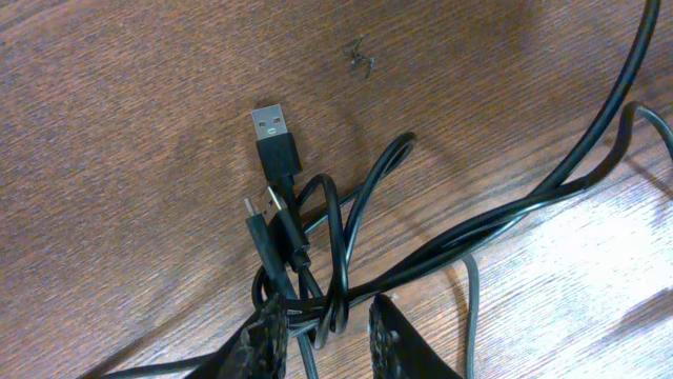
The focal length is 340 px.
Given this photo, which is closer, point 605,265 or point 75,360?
point 75,360

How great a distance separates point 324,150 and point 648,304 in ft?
0.580

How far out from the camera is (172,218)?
13.9cm

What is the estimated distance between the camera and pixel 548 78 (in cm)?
15.1

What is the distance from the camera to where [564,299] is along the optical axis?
16.2 cm

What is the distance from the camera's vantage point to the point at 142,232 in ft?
0.455

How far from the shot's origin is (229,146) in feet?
0.457

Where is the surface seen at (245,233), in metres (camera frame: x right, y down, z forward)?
(-0.038, 0.018, 0.143)

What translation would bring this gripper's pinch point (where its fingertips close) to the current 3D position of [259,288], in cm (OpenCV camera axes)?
(-3.1, 0.7, 4.6)

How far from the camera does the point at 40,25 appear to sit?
0.420ft

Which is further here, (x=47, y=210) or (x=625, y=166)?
(x=625, y=166)

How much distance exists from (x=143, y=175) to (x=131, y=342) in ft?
0.232

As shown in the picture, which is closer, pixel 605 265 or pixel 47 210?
pixel 47 210

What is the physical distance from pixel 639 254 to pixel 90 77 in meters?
0.256

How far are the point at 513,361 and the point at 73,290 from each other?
19.8cm

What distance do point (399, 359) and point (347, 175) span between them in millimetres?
91

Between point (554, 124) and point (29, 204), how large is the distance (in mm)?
223

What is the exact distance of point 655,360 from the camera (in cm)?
17.1

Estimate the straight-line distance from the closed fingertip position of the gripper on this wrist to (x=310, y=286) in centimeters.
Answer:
3.5

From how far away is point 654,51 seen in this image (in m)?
0.155

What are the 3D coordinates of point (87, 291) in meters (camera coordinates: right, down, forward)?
(-0.102, 0.041, 0.138)

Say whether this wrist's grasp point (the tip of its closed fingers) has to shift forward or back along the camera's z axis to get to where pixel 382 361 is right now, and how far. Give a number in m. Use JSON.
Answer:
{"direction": "back", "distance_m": 0.019}

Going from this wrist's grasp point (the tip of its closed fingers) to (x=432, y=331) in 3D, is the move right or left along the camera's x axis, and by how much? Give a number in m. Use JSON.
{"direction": "right", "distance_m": 0.045}

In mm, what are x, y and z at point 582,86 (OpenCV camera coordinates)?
(111, -47, 153)

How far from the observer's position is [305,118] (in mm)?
141
